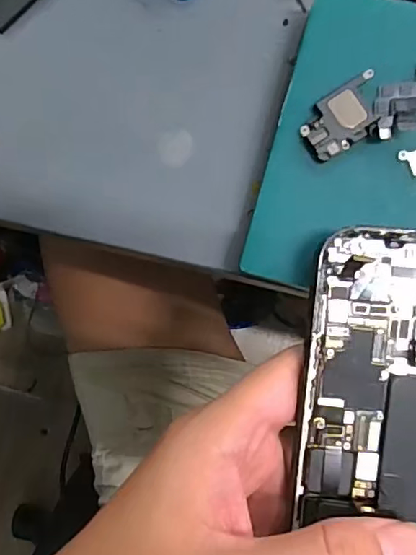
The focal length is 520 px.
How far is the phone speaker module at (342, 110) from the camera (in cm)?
18.5
